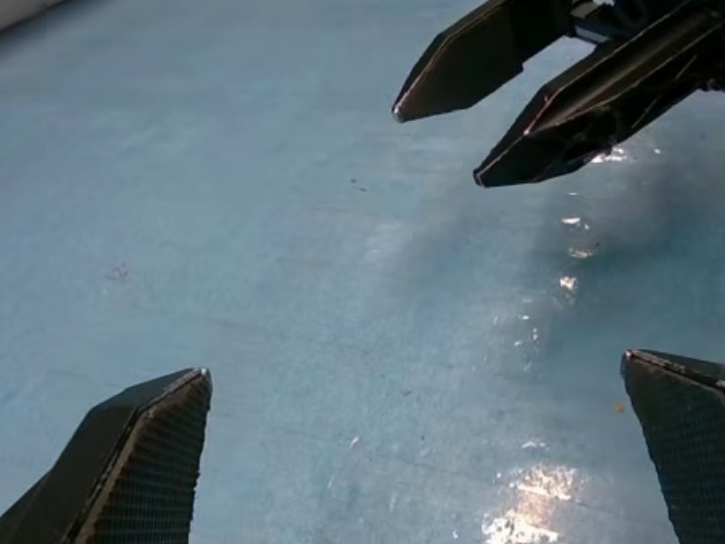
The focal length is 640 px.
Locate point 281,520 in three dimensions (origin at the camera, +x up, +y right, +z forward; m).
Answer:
(-0.067, -0.022, 0.167)

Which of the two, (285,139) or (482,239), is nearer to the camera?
(482,239)

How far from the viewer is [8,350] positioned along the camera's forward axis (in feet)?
0.764

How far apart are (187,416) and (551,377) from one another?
127 millimetres

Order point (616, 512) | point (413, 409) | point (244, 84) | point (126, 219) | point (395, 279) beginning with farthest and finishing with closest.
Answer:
point (244, 84) > point (126, 219) > point (395, 279) > point (413, 409) > point (616, 512)

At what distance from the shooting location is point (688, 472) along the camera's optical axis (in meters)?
0.087

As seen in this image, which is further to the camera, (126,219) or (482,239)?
(126,219)

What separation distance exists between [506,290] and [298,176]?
0.119 meters

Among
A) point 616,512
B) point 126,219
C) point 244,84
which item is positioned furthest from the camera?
point 244,84

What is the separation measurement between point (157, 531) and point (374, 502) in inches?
3.85

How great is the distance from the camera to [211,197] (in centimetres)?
28.9

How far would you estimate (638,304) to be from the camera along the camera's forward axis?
0.204 m

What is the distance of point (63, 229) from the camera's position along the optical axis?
28.7 cm

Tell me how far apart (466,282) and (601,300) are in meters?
0.045

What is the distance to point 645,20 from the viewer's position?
19.5cm

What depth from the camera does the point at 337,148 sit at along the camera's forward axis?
1.000 feet

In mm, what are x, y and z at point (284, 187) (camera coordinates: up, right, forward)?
(38, -35, 286)

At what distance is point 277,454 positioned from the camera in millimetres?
183

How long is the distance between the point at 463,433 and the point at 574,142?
86 mm

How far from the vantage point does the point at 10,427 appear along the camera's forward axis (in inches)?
8.10

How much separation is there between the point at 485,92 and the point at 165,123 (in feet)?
0.654

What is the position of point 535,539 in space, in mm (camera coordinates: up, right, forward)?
(-66, 43, 153)
